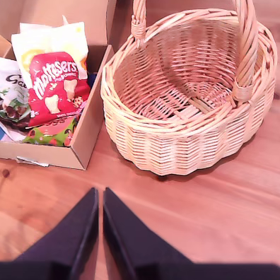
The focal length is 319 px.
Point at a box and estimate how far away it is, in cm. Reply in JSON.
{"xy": [16, 144], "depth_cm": 46.7}
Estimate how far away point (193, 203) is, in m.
0.410
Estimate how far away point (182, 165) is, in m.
0.382
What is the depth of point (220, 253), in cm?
36.9
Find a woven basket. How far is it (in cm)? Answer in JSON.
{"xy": [182, 136], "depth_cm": 33.4}
